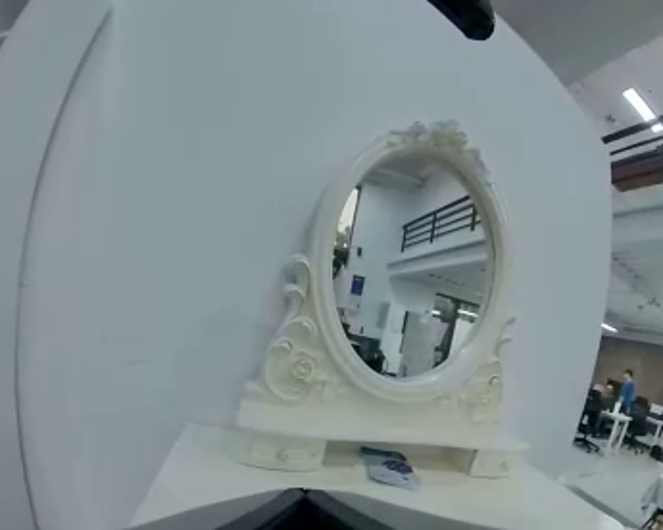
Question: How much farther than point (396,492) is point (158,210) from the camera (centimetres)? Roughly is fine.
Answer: ~18 cm.

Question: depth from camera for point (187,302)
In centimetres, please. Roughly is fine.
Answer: ~60 cm.

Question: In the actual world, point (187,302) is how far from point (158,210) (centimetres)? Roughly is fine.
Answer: ~22 cm.

